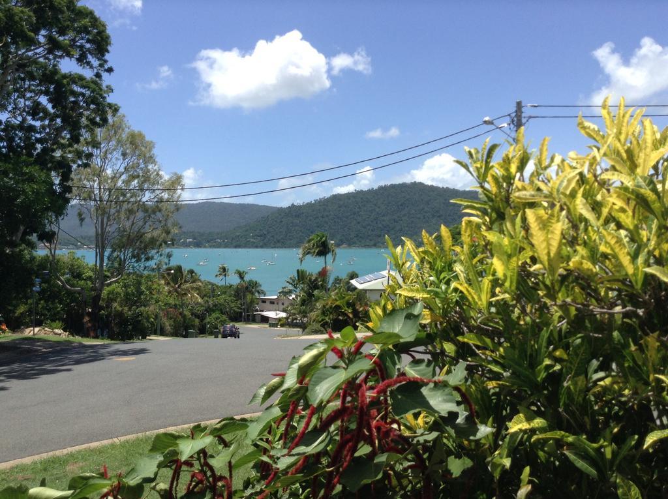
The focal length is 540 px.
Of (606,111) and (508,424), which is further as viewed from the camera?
(606,111)

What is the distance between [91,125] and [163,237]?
10677 mm

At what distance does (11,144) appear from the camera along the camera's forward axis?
16438mm

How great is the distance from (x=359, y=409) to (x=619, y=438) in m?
0.73

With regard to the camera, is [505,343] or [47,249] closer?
[505,343]

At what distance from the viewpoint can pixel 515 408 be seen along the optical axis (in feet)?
4.82

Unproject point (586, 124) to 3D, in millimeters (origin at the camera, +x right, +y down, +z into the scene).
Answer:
(782, -389, 1677)

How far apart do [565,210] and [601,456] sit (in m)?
0.62

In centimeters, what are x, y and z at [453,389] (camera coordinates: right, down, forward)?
(29, 34, 133)

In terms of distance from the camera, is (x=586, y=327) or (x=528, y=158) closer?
(x=586, y=327)

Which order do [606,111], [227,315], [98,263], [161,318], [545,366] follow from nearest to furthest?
[545,366]
[606,111]
[98,263]
[161,318]
[227,315]

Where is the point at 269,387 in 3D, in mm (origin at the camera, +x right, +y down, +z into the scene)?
(-173, 373, 1459)

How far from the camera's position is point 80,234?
54.7 m

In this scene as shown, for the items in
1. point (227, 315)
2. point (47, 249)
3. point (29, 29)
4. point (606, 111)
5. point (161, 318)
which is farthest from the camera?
point (227, 315)

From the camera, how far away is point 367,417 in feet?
3.84

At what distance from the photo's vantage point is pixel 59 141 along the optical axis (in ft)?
58.7

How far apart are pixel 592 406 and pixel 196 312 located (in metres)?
58.8

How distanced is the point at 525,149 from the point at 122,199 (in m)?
27.3

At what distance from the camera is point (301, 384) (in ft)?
4.09

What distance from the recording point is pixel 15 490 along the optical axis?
1145 mm

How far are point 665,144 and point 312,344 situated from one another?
116 cm

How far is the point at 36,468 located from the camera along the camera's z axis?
5523mm

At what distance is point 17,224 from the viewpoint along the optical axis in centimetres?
1421
